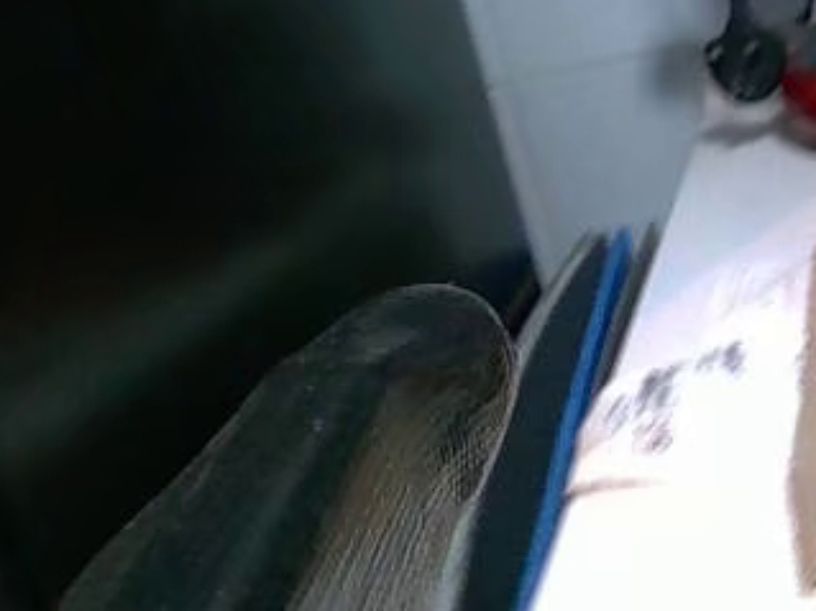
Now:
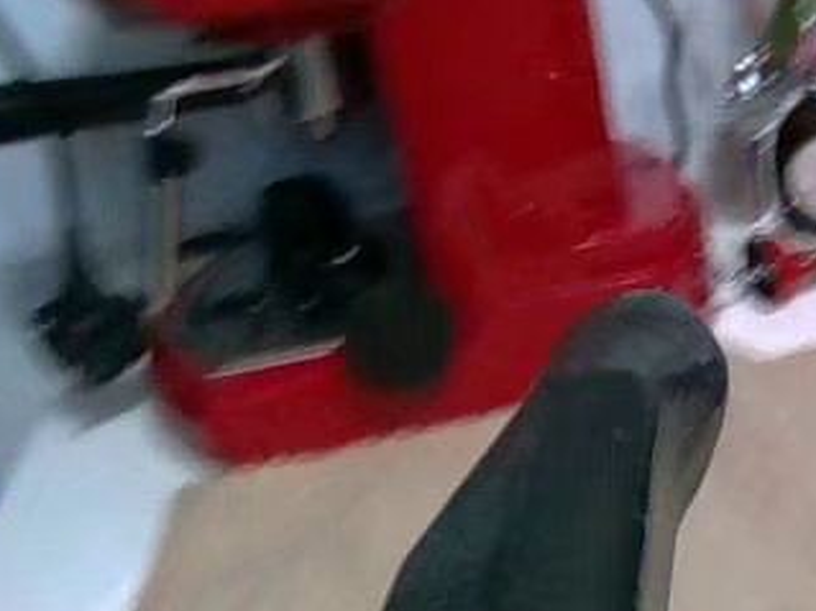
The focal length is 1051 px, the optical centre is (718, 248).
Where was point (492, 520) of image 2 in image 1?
on the gripper
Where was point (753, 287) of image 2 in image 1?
out of view
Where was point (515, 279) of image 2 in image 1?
out of view
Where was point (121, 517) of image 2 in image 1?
[783, 184]
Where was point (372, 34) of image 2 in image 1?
out of view
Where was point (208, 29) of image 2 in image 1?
out of view
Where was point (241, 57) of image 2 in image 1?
out of view
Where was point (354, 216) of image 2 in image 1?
out of view
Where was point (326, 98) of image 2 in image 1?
out of view
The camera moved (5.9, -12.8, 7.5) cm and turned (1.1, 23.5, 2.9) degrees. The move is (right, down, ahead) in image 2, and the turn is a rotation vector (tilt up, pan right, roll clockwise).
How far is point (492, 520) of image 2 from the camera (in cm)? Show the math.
Match in image 1: it moves with the camera, so can't triangulate
Depth by eye ≈ 6.5 cm
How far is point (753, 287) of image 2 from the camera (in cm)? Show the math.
Match in image 1: out of view, so can't triangulate
Depth by eye ≈ 56.5 cm
